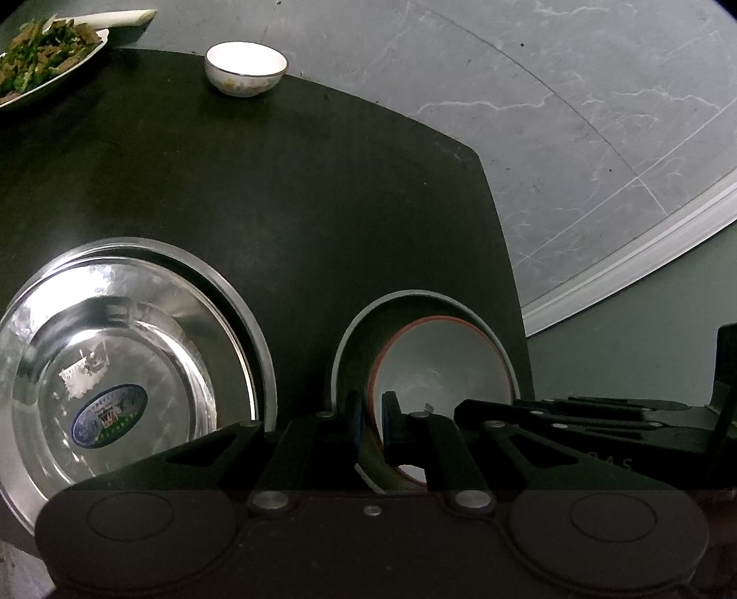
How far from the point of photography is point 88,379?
0.133 m

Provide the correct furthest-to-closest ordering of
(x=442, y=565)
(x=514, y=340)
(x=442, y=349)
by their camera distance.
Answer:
1. (x=514, y=340)
2. (x=442, y=349)
3. (x=442, y=565)

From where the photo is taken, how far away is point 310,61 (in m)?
0.312

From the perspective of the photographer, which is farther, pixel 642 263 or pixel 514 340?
pixel 642 263

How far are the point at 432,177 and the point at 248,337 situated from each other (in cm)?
26.9

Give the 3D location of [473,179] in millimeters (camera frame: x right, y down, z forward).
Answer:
(120, -164, 383)

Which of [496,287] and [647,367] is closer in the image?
[496,287]

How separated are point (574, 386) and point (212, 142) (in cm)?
84.5

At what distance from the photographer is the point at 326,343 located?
0.710 feet

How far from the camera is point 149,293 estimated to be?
155 millimetres

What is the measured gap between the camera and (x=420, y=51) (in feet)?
0.990

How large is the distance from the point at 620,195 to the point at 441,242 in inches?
17.01

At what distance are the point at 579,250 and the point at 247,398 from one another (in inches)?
27.49

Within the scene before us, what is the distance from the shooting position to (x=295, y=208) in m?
0.247

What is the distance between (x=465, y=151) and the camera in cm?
40.7

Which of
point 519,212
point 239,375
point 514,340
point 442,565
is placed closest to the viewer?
point 442,565

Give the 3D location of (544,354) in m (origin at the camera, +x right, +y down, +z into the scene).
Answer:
(0.443, 0.098, 0.822)

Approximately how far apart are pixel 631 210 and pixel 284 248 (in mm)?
627

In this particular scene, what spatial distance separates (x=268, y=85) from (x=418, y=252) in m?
0.213

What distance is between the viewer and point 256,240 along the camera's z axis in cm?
22.2

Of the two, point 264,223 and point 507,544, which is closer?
point 507,544

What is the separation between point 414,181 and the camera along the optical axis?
327 mm

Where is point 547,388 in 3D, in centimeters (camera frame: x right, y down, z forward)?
(44.2, 18.3, 79.2)
